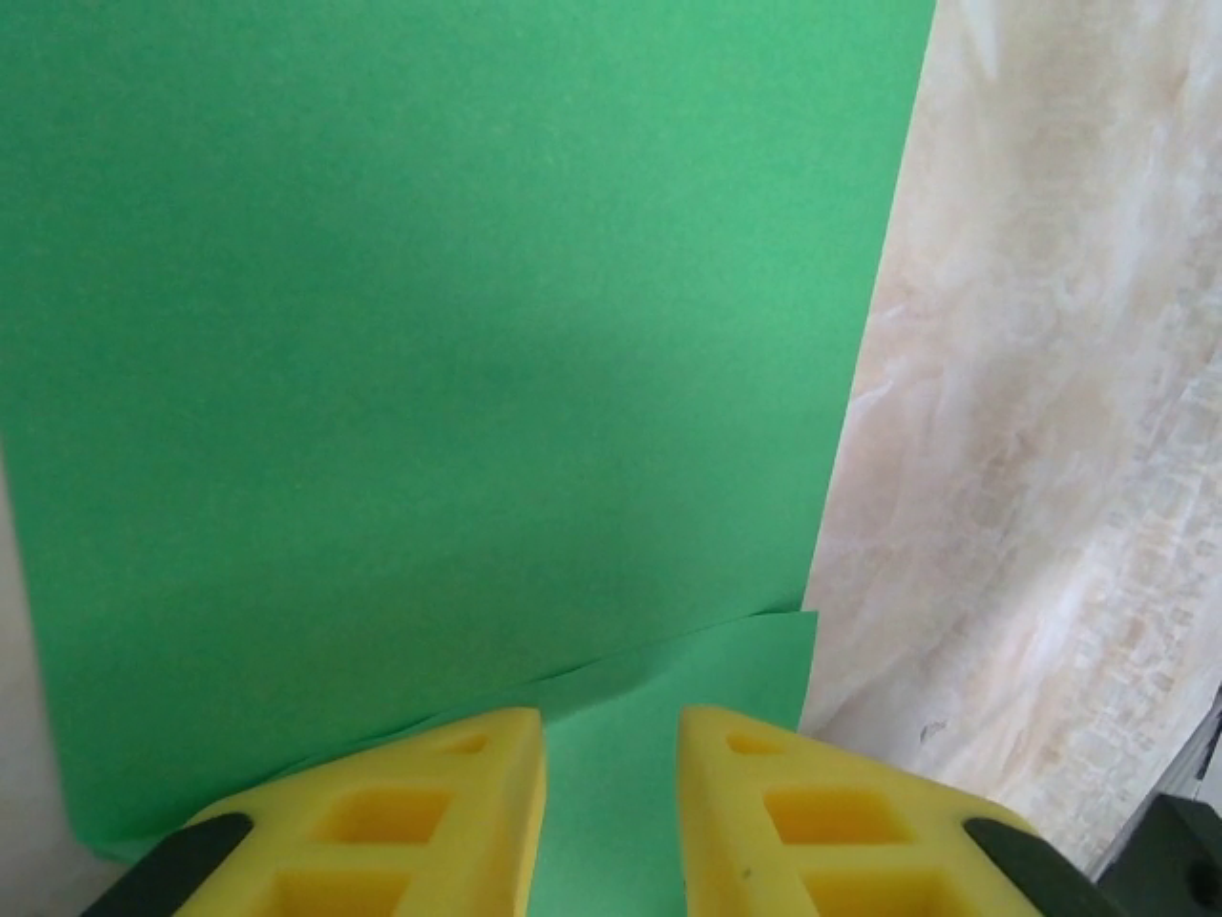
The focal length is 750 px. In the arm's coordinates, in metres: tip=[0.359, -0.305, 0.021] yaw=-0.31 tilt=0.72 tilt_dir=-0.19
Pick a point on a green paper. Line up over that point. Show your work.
Green paper: pixel (430, 323)
Going straight down, the gripper lands at: (581, 719)
Error right in the image: about -0.016 m
Error up in the image: about 0.053 m
Image right, in the arm's axes = (cos(yaw), sin(yaw)) = (cos(-0.31), sin(-0.31)) = (0.952, -0.305)
Image up, in the arm's axes = (-sin(yaw), cos(yaw)) = (0.305, 0.952)
Move = error right * image right + error up * image up = -0.016 * (0.952, -0.305) + 0.053 * (0.305, 0.952) = (0.001, 0.055) m
Target = tip + move = (0.359, -0.305) + (0.001, 0.055) = (0.360, -0.250) m
Length of the move = sqrt(0.001^2 + 0.055^2) = 0.055 m
Lined up already (within 0.02 m)? 0.055 >= 0.02, so no
